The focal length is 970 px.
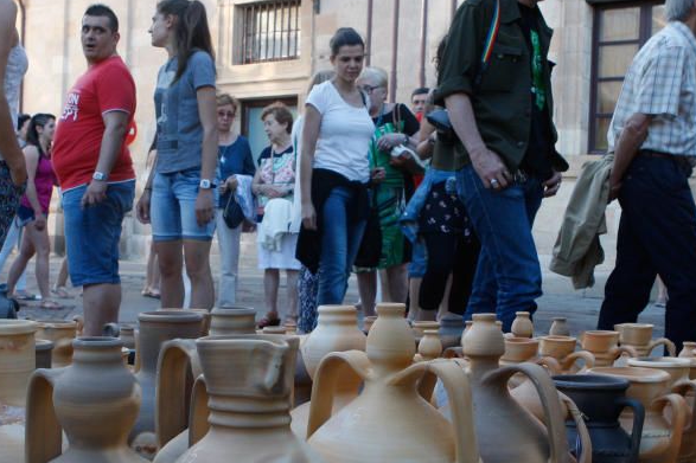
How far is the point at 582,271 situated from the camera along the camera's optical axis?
4.53m

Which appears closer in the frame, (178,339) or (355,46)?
(178,339)

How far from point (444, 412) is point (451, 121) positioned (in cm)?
197

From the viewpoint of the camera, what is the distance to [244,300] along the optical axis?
9036 mm

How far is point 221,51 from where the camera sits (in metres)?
15.2

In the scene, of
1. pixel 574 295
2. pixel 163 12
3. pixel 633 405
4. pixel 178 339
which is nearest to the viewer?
pixel 178 339

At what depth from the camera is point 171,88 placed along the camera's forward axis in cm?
465

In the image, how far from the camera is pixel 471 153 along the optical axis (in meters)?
3.54

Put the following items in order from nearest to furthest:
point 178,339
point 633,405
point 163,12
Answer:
point 178,339 → point 633,405 → point 163,12

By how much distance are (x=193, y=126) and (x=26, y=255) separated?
14.1 feet

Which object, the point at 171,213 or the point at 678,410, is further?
the point at 171,213

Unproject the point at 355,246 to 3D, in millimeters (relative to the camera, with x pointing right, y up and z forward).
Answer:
(36, -80, 4985)

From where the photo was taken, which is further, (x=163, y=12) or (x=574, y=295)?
(x=574, y=295)

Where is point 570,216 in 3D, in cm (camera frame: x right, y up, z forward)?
(98, 7, 431)

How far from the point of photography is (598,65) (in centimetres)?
1206

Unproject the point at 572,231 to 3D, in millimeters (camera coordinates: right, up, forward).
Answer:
(997, -2, 4356)

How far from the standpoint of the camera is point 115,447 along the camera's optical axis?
1.48 meters

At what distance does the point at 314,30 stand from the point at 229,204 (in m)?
7.02

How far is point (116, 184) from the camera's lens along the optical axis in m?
4.21

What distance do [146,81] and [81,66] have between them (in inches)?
59.5

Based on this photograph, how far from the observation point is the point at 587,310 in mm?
9249

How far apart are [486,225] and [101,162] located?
166 cm

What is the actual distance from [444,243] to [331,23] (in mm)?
9495
